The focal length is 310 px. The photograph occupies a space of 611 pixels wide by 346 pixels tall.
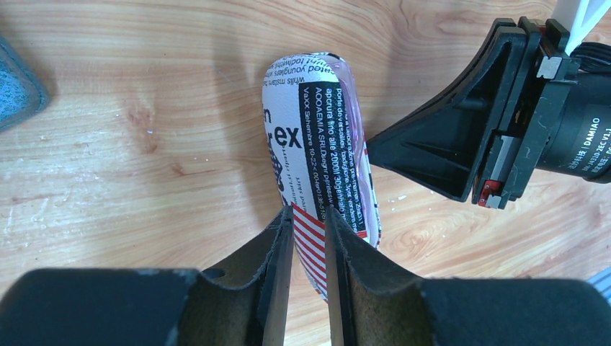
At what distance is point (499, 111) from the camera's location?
0.162 metres

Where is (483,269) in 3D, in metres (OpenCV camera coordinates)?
(0.202, 0.110, 0.363)

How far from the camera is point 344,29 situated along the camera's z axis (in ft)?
0.722

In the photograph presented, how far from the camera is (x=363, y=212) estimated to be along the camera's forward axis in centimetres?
16.6

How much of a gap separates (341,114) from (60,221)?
0.157m

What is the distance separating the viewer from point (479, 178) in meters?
0.185

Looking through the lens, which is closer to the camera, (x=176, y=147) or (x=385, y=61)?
(x=176, y=147)

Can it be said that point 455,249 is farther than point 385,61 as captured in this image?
Yes

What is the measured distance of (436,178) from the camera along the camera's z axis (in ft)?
0.689

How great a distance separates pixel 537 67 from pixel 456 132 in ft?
0.181

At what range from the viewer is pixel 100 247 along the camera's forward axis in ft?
0.570

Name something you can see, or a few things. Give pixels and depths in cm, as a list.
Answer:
- blue cloth [17,94]: 12.0 cm

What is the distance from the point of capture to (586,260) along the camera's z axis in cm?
50.4

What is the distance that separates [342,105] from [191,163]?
9.9 centimetres

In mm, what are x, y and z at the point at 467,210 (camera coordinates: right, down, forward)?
(166, 37, 328)

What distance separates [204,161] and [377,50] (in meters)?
0.151

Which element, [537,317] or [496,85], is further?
[496,85]

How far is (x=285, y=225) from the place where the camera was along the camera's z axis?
4.59 inches
